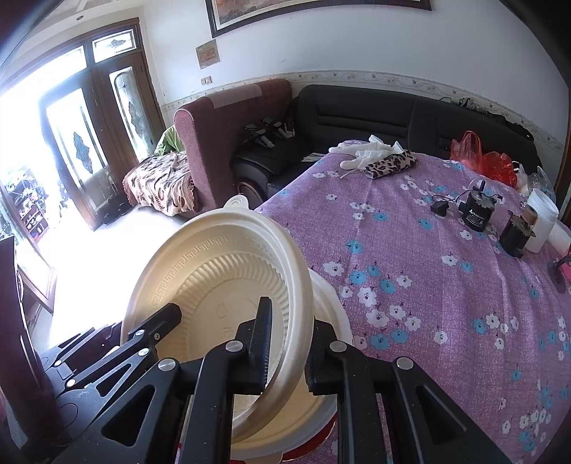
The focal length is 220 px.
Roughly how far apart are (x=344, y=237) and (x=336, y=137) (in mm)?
1238

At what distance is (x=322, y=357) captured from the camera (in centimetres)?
7.1

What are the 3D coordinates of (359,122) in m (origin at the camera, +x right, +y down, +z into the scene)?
(0.483, -0.724, 1.251)

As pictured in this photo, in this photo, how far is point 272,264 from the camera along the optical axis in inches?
5.26

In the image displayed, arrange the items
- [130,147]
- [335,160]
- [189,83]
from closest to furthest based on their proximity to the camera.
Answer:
[335,160], [189,83], [130,147]

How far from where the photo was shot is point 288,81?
1525 millimetres

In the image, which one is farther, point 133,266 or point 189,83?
point 189,83

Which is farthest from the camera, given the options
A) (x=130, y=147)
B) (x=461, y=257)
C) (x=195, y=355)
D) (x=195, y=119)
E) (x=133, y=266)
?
(x=130, y=147)

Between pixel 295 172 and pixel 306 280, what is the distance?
123.1 centimetres

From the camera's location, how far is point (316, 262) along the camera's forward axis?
0.289 m

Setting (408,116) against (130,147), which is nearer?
(408,116)

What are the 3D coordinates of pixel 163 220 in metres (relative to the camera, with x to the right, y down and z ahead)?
(-1.129, -0.123, 1.814)

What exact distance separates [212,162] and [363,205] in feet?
3.502

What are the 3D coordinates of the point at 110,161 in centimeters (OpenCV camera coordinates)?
(-222.6, -95.0, 204.5)

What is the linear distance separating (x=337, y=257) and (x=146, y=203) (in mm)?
2212

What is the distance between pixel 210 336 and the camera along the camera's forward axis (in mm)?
137

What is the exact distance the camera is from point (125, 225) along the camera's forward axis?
1.898 m

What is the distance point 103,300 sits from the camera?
1.188 meters

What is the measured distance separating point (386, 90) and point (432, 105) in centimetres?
33.3

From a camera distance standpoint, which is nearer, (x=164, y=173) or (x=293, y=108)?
(x=293, y=108)

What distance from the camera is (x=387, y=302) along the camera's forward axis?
23.1 cm

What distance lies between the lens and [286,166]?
1279 millimetres

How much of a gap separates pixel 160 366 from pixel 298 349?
0.050 m
